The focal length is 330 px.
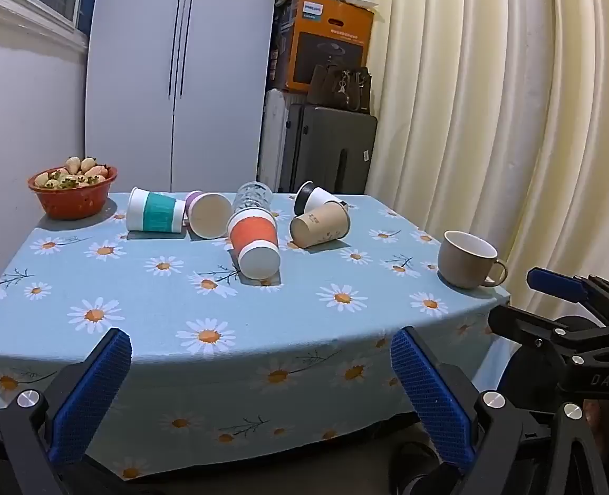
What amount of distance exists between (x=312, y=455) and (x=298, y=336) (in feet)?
1.435

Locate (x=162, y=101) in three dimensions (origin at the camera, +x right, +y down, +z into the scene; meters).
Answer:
(-0.739, -0.786, 1.496)

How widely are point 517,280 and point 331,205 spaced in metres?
0.761

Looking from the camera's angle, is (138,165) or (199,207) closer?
(199,207)

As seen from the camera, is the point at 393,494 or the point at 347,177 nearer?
the point at 393,494

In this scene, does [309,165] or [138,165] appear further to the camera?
[138,165]

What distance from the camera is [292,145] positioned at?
1547mm

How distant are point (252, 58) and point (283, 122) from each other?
0.427m

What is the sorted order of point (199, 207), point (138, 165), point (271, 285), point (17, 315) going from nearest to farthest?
point (17, 315)
point (271, 285)
point (199, 207)
point (138, 165)

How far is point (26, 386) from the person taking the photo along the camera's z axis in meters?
0.224

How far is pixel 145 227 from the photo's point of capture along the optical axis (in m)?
0.476

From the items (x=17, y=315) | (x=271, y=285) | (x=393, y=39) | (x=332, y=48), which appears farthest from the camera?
(x=332, y=48)

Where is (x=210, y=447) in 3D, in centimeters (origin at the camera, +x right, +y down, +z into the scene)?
(-11.8, 27.1, 36.5)

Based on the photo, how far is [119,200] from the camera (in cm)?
60.4

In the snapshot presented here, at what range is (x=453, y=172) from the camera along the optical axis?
113.9 centimetres

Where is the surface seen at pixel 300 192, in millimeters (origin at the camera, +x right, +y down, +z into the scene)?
(-6, -108, 631)

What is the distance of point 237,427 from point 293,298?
7.23 inches

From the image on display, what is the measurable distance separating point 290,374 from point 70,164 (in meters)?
0.582

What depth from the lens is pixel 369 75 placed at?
1.516 m

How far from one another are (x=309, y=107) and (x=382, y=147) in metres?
0.399

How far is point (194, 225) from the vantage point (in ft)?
1.625

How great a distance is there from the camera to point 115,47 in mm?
1251

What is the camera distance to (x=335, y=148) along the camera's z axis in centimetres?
146.6
